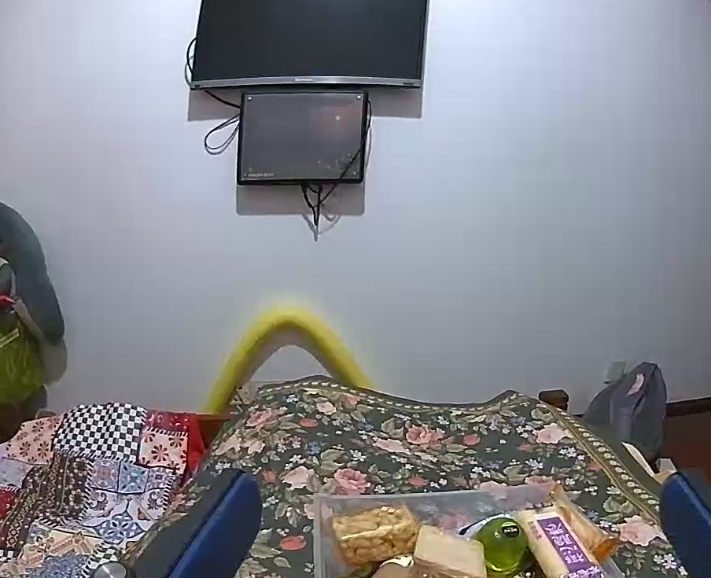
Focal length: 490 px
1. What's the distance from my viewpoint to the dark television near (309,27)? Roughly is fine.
Maybe 1.4 metres.
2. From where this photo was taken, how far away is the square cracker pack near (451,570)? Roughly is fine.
About 0.3 metres from the camera.
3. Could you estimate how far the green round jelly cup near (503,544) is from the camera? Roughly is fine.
0.3 metres or so.
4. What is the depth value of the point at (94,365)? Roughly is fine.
Close to 1.6 metres.
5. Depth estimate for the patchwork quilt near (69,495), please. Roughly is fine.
Its depth is about 0.8 metres.
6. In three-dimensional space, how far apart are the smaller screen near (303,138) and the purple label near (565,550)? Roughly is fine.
roughly 1.4 metres
